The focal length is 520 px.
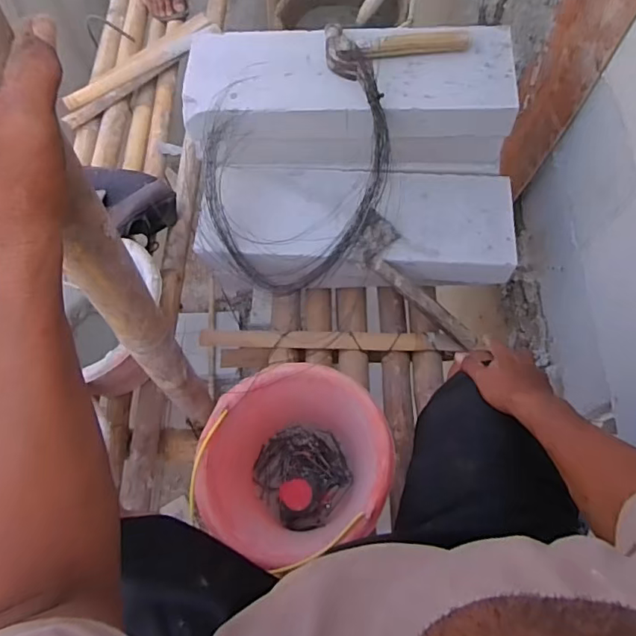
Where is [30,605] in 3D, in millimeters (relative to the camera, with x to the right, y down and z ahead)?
(-172, 172, 311)

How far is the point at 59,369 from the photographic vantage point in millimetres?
336

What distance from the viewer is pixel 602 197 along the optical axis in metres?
0.918

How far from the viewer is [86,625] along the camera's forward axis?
0.285m

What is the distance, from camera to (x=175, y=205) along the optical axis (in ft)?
3.890

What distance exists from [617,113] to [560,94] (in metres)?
0.216

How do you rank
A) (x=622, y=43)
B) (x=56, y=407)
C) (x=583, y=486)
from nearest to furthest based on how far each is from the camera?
(x=56, y=407) < (x=583, y=486) < (x=622, y=43)

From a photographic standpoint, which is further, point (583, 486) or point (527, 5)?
point (527, 5)

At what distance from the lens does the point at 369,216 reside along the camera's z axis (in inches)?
37.10

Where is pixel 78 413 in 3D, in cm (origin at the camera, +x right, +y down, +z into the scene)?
(-16.0, 6.4, 34.8)

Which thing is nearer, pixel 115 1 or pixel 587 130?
pixel 587 130

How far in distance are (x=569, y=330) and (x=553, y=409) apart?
0.496 m

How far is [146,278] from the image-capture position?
2.959ft

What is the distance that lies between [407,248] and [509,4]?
33.48 inches

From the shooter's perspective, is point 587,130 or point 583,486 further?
point 587,130

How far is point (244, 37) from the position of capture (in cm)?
97.0

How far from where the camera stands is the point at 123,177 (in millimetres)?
1111

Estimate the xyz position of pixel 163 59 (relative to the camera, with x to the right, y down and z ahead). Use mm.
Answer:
(-404, -679, 1361)

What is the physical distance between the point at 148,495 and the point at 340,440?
371 millimetres

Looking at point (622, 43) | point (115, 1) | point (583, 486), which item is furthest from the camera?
point (115, 1)

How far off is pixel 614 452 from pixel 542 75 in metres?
0.917

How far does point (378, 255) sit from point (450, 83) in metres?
0.329

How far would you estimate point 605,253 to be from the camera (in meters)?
0.911
